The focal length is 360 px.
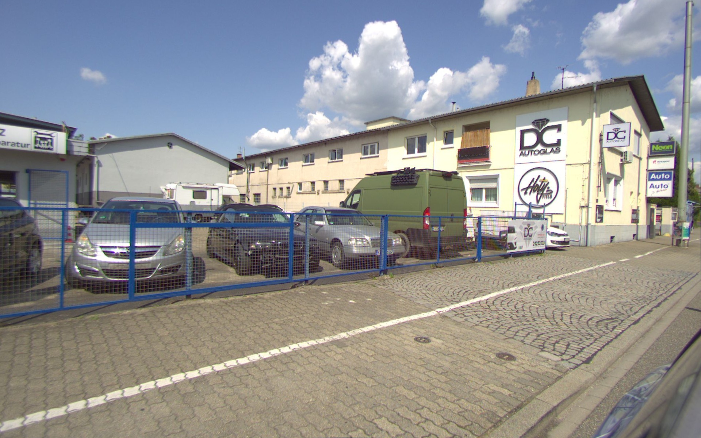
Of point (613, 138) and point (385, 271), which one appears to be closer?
point (385, 271)

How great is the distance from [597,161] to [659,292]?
11.8 meters

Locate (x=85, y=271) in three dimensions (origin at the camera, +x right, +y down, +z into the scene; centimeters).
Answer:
(-368, 76, 513)

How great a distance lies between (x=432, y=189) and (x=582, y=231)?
11.2 m

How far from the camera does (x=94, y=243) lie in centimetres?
536

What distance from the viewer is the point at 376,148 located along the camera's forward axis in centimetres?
2773

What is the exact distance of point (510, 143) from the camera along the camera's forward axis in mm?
19744

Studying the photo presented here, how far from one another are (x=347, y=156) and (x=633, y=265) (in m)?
22.0

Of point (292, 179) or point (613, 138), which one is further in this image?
point (292, 179)

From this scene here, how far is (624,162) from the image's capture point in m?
19.4

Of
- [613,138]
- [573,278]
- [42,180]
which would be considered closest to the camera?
[573,278]

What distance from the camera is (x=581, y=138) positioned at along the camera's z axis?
1719 centimetres

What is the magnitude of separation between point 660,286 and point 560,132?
40.1 ft

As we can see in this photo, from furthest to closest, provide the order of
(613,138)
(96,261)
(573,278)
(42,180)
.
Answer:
(613,138), (42,180), (573,278), (96,261)

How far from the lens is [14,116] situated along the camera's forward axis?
57792 mm

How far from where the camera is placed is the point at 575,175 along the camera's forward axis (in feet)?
57.0

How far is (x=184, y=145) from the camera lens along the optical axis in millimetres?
32263

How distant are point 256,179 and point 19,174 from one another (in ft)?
104

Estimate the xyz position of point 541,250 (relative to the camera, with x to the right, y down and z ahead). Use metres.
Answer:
(7.18, 1.27, 13.31)

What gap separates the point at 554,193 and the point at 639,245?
4.34 meters

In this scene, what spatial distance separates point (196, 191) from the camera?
85.7ft

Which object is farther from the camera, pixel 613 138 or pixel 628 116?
pixel 628 116

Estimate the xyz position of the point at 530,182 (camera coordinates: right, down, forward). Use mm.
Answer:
(9653, -1619, 18924)
